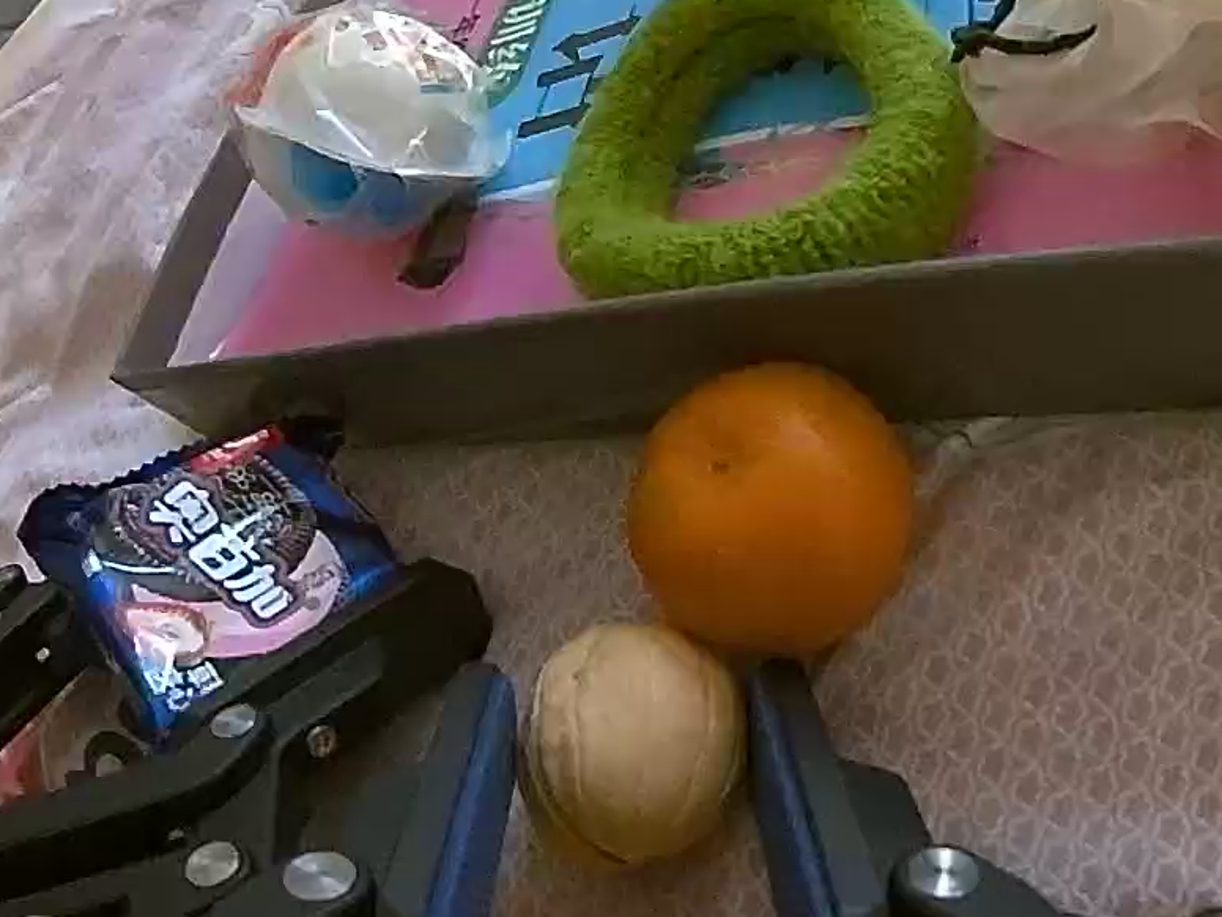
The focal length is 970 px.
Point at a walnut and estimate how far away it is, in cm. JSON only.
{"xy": [636, 758], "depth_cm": 10.9}
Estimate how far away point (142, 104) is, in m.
0.340
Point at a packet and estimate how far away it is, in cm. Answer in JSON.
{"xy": [211, 577], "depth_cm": 14.8}
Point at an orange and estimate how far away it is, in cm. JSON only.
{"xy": [770, 506], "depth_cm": 11.2}
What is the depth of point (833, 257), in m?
0.127
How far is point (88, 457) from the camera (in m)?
0.250
